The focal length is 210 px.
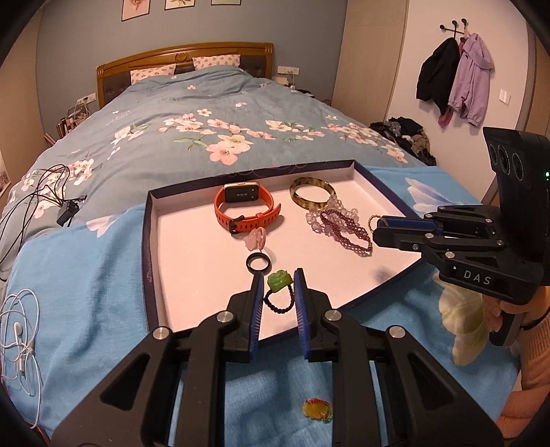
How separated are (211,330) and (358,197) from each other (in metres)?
0.27

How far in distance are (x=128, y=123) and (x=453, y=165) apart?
6.527ft

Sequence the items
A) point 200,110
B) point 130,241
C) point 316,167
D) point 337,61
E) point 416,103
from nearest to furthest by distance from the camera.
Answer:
point 130,241 → point 316,167 → point 200,110 → point 416,103 → point 337,61

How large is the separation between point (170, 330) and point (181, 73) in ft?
6.90

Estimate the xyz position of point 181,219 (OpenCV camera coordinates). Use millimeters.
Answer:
(-108, -2, 221)

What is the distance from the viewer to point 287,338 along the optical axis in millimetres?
142

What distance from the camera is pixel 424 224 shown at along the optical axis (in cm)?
14.3

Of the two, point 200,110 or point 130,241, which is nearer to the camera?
point 130,241

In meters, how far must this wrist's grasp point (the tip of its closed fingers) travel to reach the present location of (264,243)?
0.08

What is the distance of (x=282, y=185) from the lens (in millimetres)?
278

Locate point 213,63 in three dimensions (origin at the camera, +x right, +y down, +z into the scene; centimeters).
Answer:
(-55.6, -137.9, 140.5)

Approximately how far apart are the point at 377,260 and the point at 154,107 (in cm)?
99.1

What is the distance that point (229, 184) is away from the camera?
235mm

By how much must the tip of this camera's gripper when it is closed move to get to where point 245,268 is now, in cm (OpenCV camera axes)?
(-2.9, 0.8, 5.7)

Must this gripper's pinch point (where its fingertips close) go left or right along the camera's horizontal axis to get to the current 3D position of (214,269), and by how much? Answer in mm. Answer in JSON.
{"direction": "left", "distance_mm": 56}

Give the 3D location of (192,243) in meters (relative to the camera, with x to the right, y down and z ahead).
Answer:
(-0.085, 0.022, 0.200)

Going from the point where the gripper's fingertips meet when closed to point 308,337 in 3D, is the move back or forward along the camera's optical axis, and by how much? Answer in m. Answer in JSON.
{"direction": "back", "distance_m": 0.059}

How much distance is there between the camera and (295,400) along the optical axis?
0.356ft

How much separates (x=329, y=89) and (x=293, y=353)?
2.78 m

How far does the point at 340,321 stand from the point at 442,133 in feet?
5.96

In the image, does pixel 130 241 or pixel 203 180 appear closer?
pixel 130 241

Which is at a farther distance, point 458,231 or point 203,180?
point 203,180

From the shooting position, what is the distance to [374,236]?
16.8 centimetres

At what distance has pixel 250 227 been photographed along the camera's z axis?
0.700 feet

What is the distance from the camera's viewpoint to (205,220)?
0.736 feet

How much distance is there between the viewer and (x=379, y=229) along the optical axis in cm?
16.1

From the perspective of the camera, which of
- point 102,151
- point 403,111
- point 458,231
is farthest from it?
point 403,111
